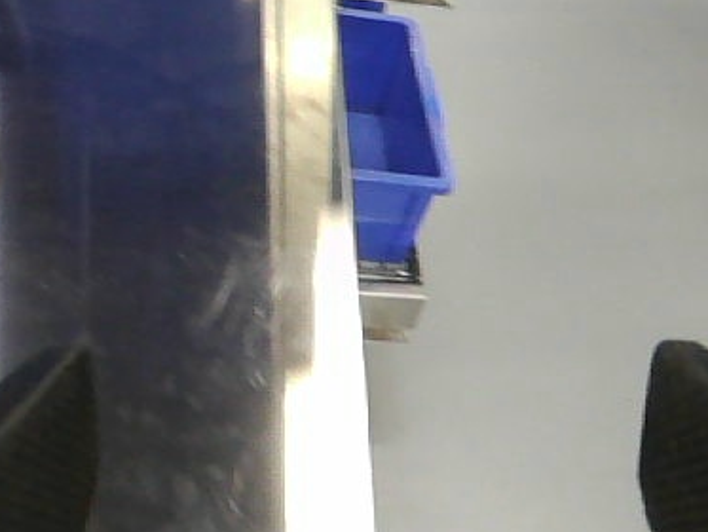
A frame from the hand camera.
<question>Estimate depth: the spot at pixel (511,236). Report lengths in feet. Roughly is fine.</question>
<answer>From the lens, the spot at pixel (511,236) is about 5 ft away.</answer>
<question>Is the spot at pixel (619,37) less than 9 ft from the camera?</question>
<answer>Yes.</answer>
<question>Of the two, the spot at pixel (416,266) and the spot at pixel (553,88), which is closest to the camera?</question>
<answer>Measured from the camera, the closer of the spot at pixel (416,266) and the spot at pixel (553,88) is the spot at pixel (416,266).</answer>
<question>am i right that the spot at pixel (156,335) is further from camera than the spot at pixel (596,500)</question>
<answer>No.</answer>
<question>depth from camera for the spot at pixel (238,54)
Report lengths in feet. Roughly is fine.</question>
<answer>As far as I can tell, the spot at pixel (238,54) is 2 ft from the camera.</answer>
